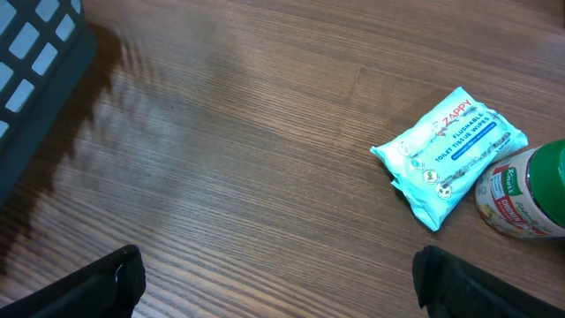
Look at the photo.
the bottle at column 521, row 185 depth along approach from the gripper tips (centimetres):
10.5
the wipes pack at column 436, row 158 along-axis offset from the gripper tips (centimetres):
14.6
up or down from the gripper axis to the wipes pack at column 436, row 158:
down
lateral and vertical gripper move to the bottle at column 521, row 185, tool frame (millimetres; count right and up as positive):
173, -35
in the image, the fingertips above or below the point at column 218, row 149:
below
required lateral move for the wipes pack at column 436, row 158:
right
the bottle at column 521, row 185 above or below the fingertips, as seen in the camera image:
above
